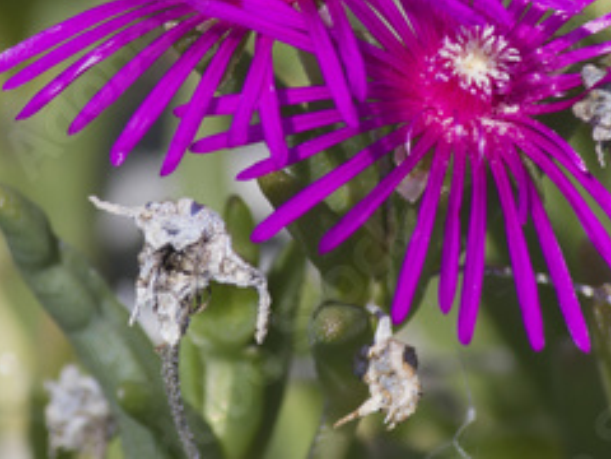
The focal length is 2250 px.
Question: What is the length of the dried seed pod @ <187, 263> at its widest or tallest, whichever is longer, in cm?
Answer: ~1.5 centimetres

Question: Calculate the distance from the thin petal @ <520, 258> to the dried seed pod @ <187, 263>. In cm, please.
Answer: ~2.3 centimetres

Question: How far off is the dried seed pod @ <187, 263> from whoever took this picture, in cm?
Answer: ~15.3 centimetres

